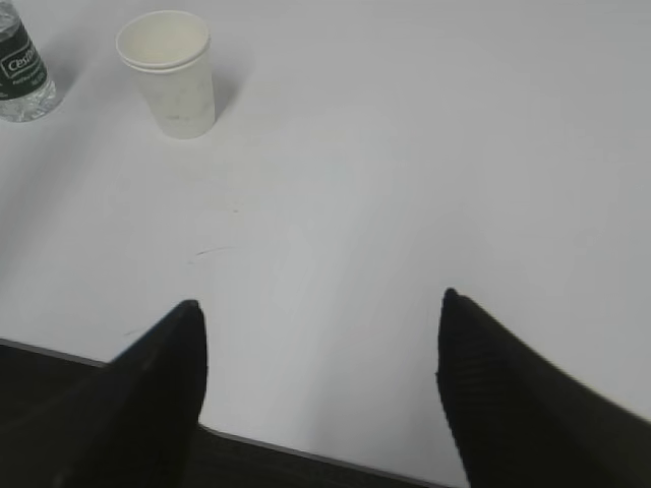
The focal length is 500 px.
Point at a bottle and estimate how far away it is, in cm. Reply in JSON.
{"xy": [20, 76], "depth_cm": 44.5}
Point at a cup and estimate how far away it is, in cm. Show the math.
Pixel: (171, 74)
Edges: (140, 92), (208, 54)
Size in pixels = sqrt((208 - 140)^2 + (92 - 54)^2) = 78 px
True size ≈ 6.6 cm
Depth = focal length * true size / size in pixels = 500 * 6.6 / 78 = 42.3 cm
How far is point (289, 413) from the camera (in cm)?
32.3
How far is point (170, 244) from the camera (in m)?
0.398
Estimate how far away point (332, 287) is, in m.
0.378
